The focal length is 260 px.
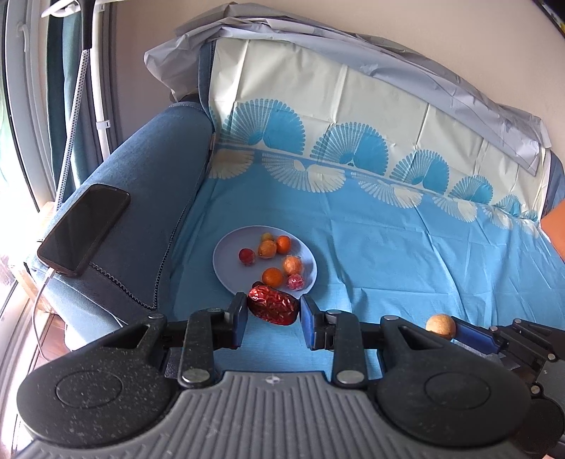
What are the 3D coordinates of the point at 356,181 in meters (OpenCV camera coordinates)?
(0.260, -0.174, 0.804)

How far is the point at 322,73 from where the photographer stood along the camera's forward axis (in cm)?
66.5

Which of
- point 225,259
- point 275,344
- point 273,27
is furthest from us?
point 273,27

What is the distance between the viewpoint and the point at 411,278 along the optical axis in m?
0.540

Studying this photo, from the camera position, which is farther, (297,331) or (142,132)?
(142,132)

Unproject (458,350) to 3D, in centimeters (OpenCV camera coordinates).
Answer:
(5.7, 3.6, 6.2)

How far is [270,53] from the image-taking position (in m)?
0.630

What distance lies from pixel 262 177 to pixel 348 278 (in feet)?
1.267

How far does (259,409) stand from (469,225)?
0.989 m

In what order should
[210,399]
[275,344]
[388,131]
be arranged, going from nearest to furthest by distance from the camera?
[210,399], [275,344], [388,131]

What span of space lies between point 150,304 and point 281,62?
70.5cm

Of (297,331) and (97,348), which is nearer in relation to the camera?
(97,348)

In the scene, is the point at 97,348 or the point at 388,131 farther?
the point at 388,131

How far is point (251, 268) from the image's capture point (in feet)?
1.602

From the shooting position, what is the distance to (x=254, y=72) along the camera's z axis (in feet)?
2.162

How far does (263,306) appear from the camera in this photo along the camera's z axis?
0.447 ft

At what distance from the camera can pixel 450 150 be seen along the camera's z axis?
30.67 inches

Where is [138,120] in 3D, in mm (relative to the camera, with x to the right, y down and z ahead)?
(-571, -479, 913)

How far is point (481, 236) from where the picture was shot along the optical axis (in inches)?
28.11

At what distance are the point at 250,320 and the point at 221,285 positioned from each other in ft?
0.264

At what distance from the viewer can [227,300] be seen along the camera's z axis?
1.385 ft

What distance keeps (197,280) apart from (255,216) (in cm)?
23.0

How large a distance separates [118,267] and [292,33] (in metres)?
0.745
